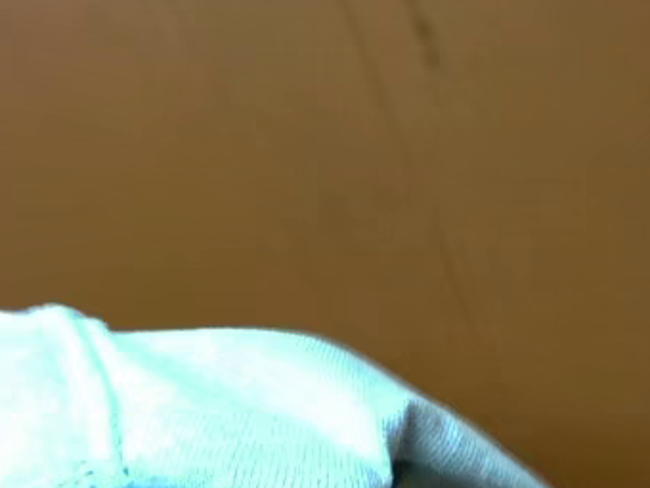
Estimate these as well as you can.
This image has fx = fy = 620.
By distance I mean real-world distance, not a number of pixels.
The Euclidean distance from pixel (111,303) to pixel (184,483) measures 62.5 centimetres.
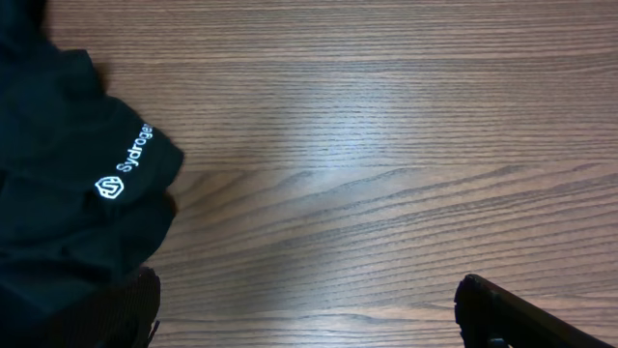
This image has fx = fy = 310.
The Euclidean distance from pixel (385,273) to pixel (323,120) measures 14.2 centimetres.
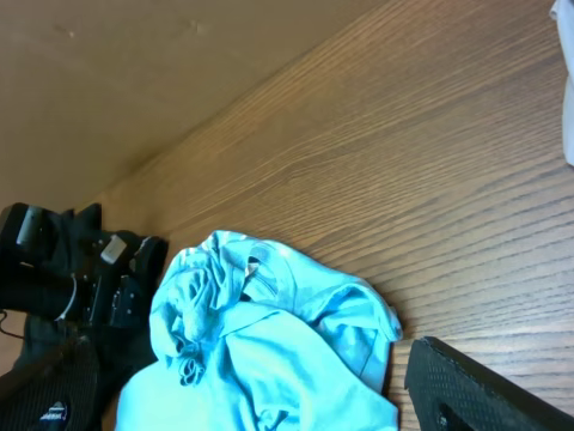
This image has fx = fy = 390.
The Euclidean distance from pixel (50,234) to pixel (449,387) measures 50.6 centimetres.
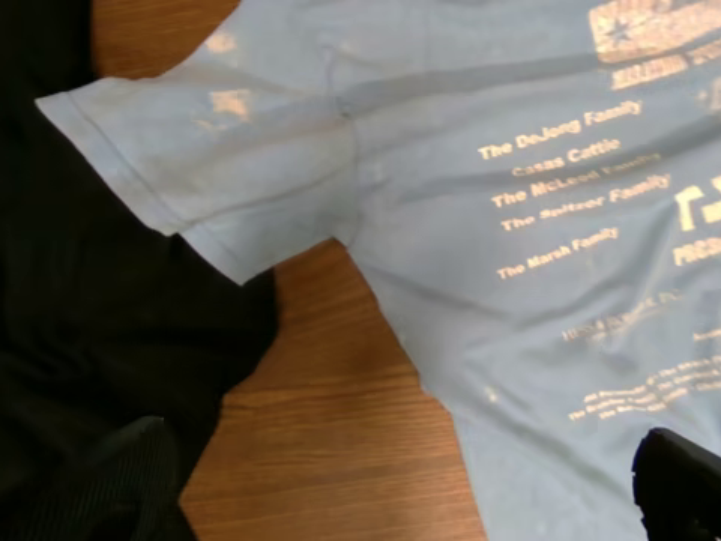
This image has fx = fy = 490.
The Euclidean distance from pixel (253,401) to pixel (457,212) measures 20.0 centimetres.
